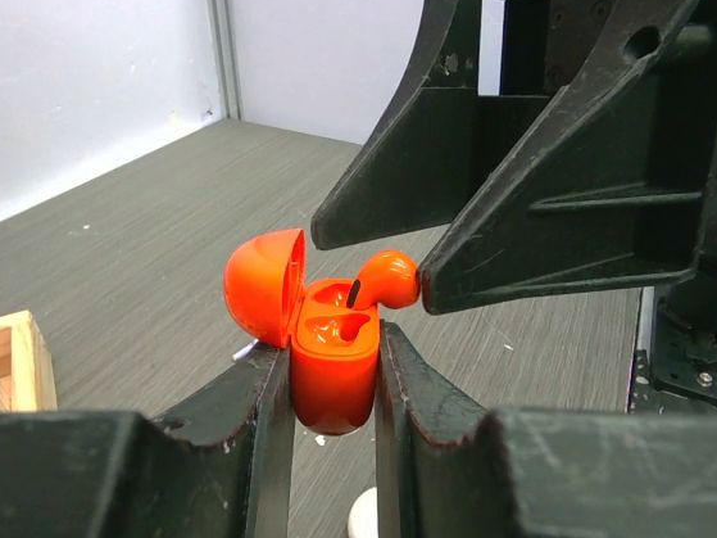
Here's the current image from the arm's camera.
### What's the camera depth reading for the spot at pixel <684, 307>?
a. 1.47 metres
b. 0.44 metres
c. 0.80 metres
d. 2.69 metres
b

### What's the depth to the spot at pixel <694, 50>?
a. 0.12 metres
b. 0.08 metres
a

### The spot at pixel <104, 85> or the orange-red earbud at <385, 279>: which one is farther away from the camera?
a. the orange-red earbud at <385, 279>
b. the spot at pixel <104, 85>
b

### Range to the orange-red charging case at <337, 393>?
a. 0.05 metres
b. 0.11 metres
b

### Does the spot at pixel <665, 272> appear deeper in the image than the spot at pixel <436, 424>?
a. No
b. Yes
b

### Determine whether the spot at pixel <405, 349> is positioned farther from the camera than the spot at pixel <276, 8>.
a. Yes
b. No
b

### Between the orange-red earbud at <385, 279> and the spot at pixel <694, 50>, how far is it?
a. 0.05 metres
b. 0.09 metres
b

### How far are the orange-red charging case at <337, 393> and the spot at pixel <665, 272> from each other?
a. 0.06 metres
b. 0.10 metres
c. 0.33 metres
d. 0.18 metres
b

